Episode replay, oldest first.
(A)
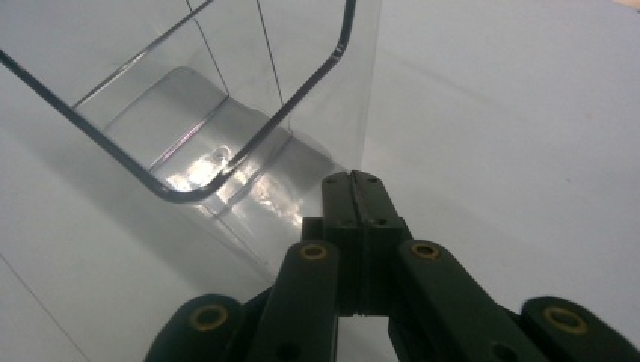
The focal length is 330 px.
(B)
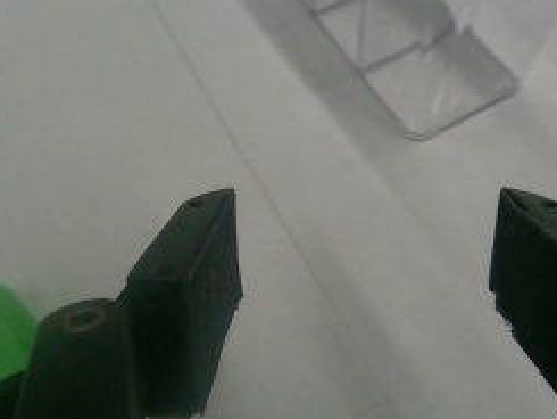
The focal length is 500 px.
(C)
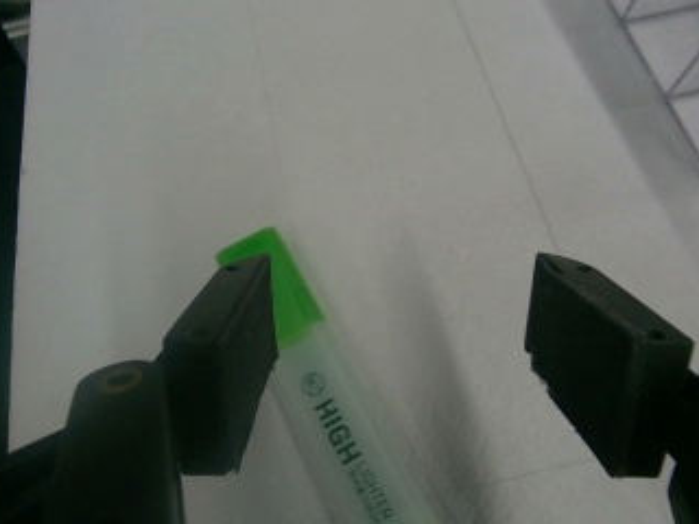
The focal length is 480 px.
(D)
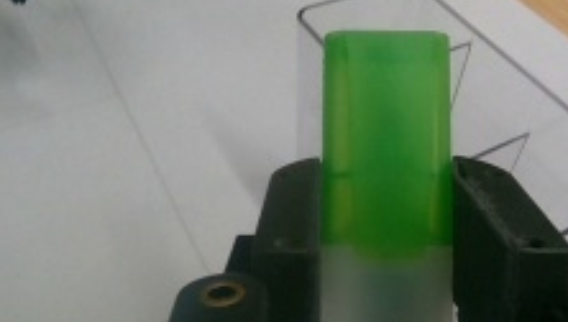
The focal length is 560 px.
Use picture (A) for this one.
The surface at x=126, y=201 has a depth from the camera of 15.1 cm.
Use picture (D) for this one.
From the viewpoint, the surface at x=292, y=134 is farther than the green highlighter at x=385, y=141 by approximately 22.9 cm.
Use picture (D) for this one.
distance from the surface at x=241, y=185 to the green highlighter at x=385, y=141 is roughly 20.9 cm
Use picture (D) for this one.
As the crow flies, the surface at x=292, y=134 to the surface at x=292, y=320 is 24.9 cm.
